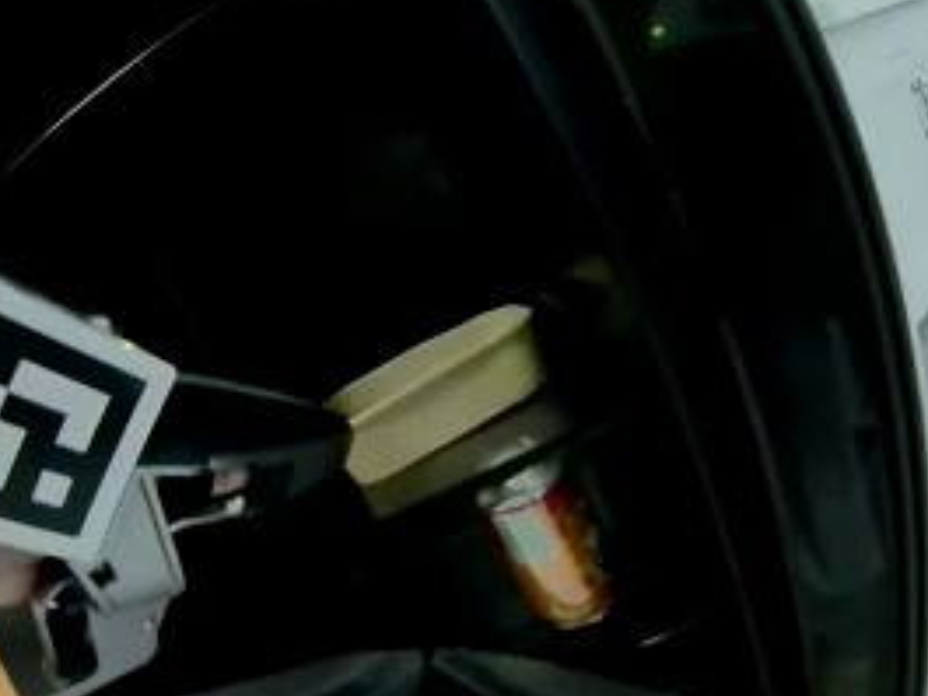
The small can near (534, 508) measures 5.4 centimeters across.
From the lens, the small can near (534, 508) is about 29.3 centimeters away.
